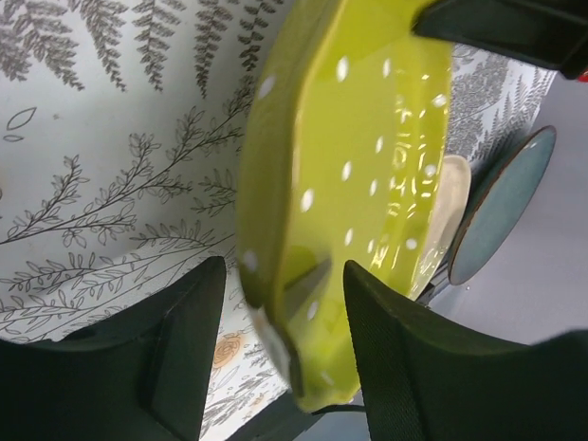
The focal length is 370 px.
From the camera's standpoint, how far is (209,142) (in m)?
0.151

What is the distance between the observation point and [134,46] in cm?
11.5

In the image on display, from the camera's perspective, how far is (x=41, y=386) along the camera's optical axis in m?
0.045

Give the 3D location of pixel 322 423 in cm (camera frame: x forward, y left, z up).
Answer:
(47.2, -3.7, -26.0)

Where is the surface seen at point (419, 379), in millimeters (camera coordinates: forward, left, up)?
(66, -22, -28)

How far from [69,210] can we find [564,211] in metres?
0.589

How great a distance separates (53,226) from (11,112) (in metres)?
0.040

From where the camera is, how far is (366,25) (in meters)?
0.158

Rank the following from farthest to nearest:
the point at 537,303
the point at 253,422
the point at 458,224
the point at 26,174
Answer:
the point at 537,303 > the point at 458,224 > the point at 253,422 > the point at 26,174

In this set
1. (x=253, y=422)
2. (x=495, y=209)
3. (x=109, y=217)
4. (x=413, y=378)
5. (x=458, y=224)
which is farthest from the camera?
(x=495, y=209)

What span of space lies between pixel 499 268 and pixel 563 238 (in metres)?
0.115

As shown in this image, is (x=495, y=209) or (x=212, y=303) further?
(x=495, y=209)

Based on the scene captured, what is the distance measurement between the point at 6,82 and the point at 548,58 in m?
0.234

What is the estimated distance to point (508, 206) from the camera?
48.2cm

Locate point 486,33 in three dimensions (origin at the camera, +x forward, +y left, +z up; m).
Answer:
(0.187, -0.096, 0.093)

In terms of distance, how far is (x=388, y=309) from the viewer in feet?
0.302

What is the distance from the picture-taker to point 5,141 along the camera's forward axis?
10.4 cm

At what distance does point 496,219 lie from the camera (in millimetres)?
479

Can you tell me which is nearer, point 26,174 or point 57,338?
point 26,174

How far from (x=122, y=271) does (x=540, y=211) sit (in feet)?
1.873

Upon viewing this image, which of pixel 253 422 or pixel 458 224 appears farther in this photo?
pixel 458 224

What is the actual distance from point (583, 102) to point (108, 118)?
52.5 cm

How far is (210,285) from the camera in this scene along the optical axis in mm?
125
